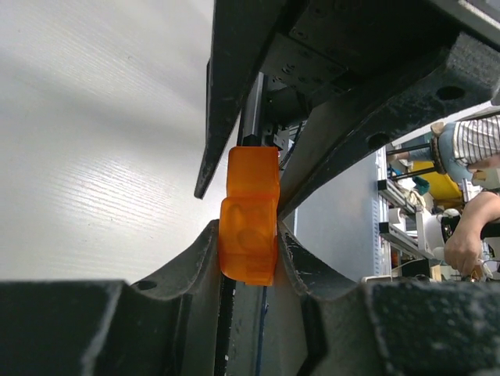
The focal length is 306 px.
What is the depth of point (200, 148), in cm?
39.6
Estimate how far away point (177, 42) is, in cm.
39.5
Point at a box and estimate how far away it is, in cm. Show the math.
Pixel: (250, 219)
Edges: (246, 284), (250, 146)
Size in the image = sqrt((250 - 246)**2 + (284 - 146)**2) = 138 px
True size ~ 6.3 cm
Distance from the camera = focal length * true size / size in the image = 306 * 6.3 / 138 = 14.0 cm
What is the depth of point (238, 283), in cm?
40.5
